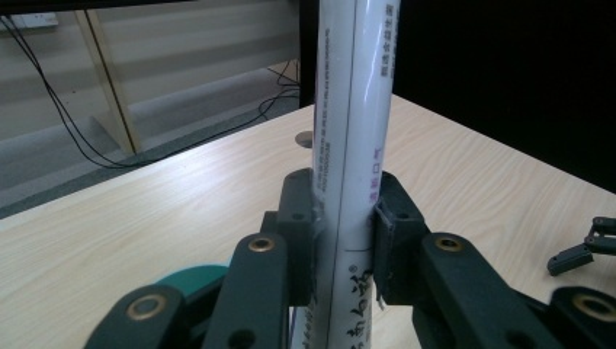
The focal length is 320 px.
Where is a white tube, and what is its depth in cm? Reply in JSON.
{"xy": [358, 22], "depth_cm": 7.2}
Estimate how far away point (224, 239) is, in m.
0.33
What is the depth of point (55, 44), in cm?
107.5
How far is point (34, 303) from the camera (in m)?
0.27
